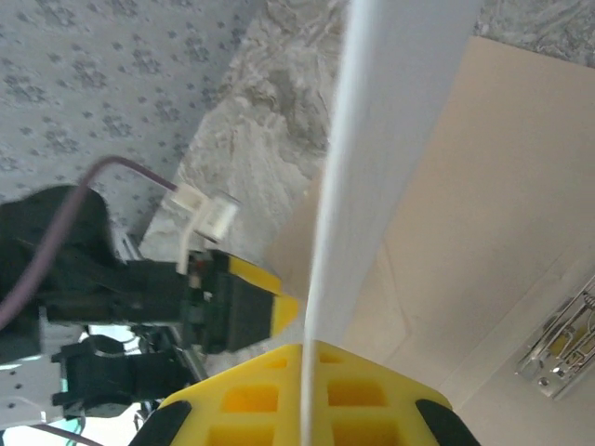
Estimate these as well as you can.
**Seen from the camera, which is farther off, the surface at <378, 256> or the surface at <446, 324>?**
surface at <378, 256>

**From where this photo was taken, how far away is the surface at <394, 322>? Answer in centimetres. Leave out the unit.**
32.3

**What's the camera depth reading for the surface at <184, 290>? Answer in centimetres. Leave out the unit.**
29.0

